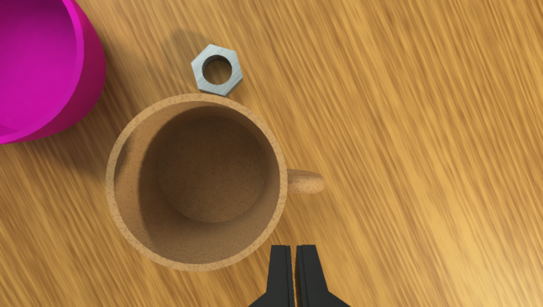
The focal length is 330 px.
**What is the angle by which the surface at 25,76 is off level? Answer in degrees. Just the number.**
0

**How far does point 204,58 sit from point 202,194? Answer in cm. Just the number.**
9.7

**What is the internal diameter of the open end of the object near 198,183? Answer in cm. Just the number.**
7.9

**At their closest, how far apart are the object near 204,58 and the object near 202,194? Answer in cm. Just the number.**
1.1

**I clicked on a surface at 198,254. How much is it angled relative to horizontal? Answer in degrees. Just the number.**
90

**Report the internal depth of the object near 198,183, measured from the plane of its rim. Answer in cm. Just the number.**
8.4

